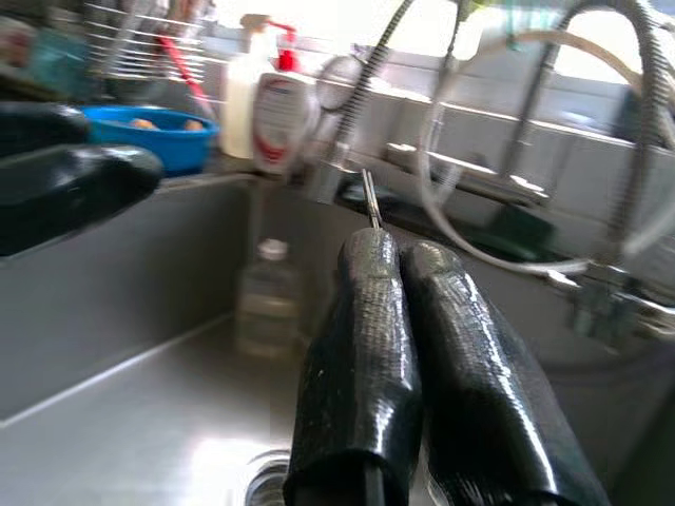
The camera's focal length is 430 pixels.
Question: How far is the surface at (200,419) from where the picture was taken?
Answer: It's roughly 46.9 cm from the lens.

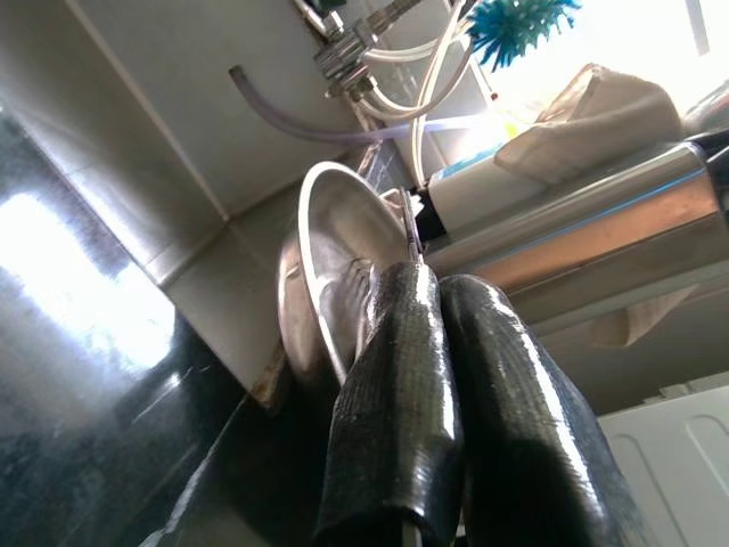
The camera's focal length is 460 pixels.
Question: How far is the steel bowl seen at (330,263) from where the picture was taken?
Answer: It's roughly 24.8 cm from the lens.

